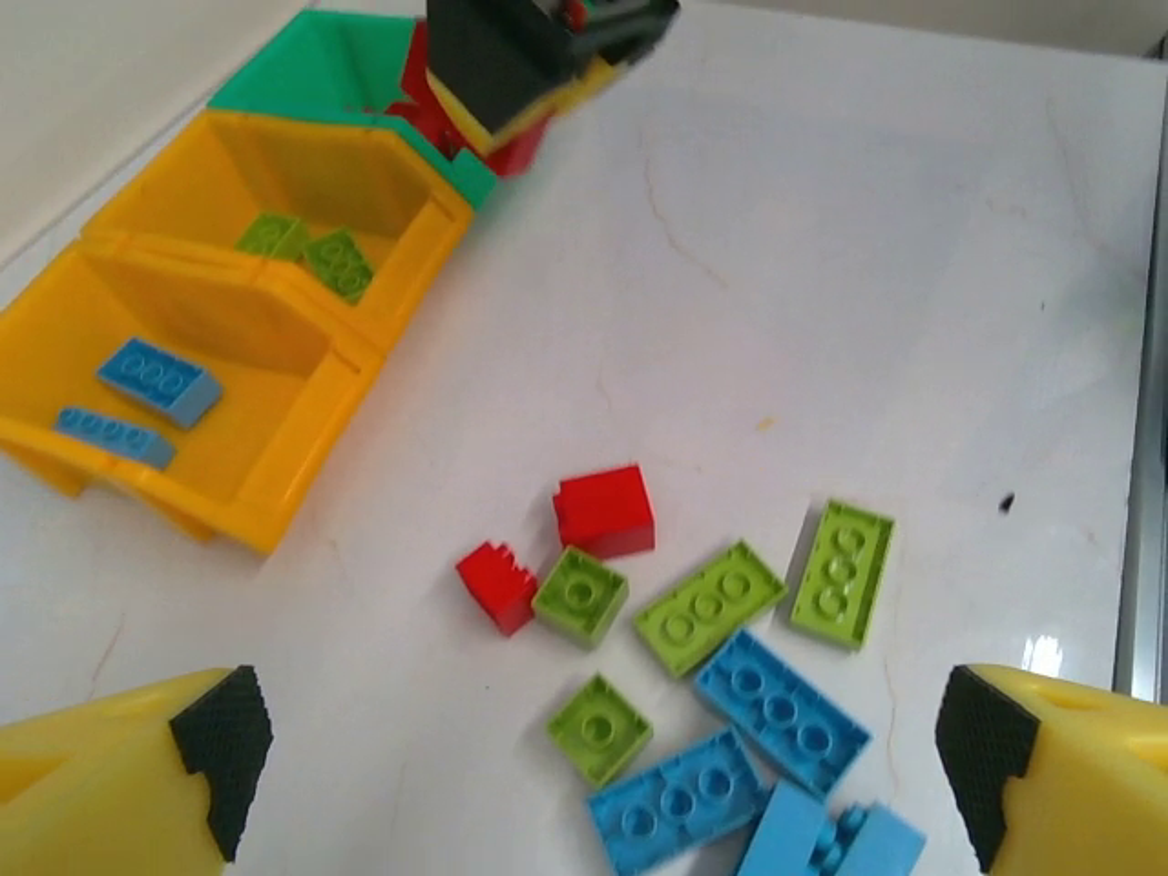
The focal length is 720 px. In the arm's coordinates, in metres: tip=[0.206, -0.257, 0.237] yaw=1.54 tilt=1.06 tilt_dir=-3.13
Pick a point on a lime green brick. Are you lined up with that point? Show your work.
Lime green brick: pixel (597, 729)
Going straight down, the gripper lands at: (650, 850)
Gap right in the image ≈ -0.018 m
Gap up in the image ≈ 0.042 m
Image right, in the arm's axes = (cos(yaw), sin(yaw)) = (cos(1.54), sin(1.54)) = (0.031, 1.000)
Image up, in the arm's axes = (-sin(yaw), cos(yaw)) = (-1.000, 0.031)
Move = gap right · image right + gap up · image up = -0.018 · (0.031, 1.000) + 0.042 · (-1.000, 0.031) = (-0.043, -0.017) m
New position = tip + move = (0.206, -0.257) + (-0.043, -0.017) = (0.163, -0.274) m
Length of the move = √((-0.043)² + (-0.017)²) = 0.046 m
Lined up (within 0.02 m)? 0.046 ≥ 0.02, so no
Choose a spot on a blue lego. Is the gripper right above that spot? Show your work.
Blue lego: pixel (792, 721)
Going straight down, the gripper lands at: (650, 850)
Gap right in the image ≈ 0.058 m
Gap up in the image ≈ 0.042 m
Image right, in the arm's axes = (cos(yaw), sin(yaw)) = (cos(1.54), sin(1.54)) = (0.031, 1.000)
Image up, in the arm's axes = (-sin(yaw), cos(yaw)) = (-1.000, 0.031)
Move = gap right · image right + gap up · image up = 0.058 · (0.031, 1.000) + 0.042 · (-1.000, 0.031) = (-0.040, 0.059) m
New position = tip + move = (0.206, -0.257) + (-0.040, 0.059) = (0.166, -0.198) m
Length of the move = √((-0.040)² + 0.059²) = 0.071 m
Lined up (within 0.02 m)? 0.071 ≥ 0.02, so no
